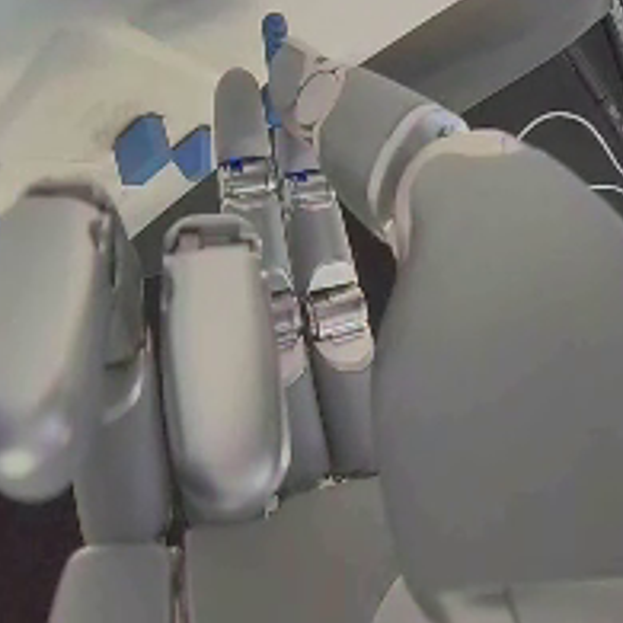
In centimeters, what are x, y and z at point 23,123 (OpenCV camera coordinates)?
(-10.9, -4.9, 13.8)

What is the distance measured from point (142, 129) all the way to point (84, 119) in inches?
0.99

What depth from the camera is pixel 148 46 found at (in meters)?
0.14

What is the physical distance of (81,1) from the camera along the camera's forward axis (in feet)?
0.34

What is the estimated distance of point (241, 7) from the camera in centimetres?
14.2

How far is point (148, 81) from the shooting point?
0.16m

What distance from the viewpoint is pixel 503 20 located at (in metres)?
0.30

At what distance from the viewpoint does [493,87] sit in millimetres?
546

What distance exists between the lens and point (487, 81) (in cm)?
49.2

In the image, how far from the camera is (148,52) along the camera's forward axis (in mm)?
140

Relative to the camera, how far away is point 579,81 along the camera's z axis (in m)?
0.56

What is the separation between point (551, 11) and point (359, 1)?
297mm

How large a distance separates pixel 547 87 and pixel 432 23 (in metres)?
0.46

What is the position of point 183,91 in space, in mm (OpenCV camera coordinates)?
(-58, -73, 174)

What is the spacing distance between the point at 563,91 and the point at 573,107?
27 mm

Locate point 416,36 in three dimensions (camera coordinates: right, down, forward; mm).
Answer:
(66, -146, 255)
